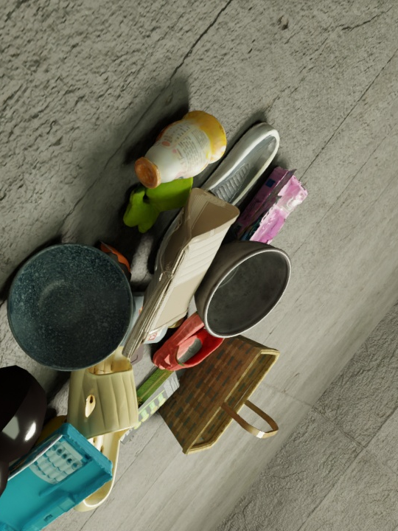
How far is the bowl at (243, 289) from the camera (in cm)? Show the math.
Endpoints: (265, 243), (214, 336)
Physical size ≈ 14.2 cm
Size in the image = √((265 − 214)² + (336 − 243)²) = 106 px
Focal length ≈ 680 px
Depth = focal length × physical size ÷ size in the image = 680 × 14.2 ÷ 106 = 91.1 cm
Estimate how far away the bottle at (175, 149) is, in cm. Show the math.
Endpoints: (139, 181), (220, 123)
Physical size ≈ 10.9 cm
Size in the image = √((220 − 139)² + (181 − 123)²) = 100 px
Depth = focal length × physical size ÷ size in the image = 680 × 10.9 ÷ 100 = 74.1 cm
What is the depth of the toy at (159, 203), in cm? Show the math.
Endpoints: (124, 225), (192, 177)
Physical size ≈ 9.7 cm
Size in the image = √((192 − 124)² + (225 − 177)²) = 83 px
Depth = focal length × physical size ÷ size in the image = 680 × 9.7 ÷ 83 = 79.5 cm
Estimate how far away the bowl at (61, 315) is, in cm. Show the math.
Endpoints: (68, 243), (68, 371)
Physical size ≈ 14.1 cm
Size in the image = 371 − 243 = 128 px
Depth = focal length × physical size ÷ size in the image = 680 × 14.1 ÷ 128 = 74.9 cm
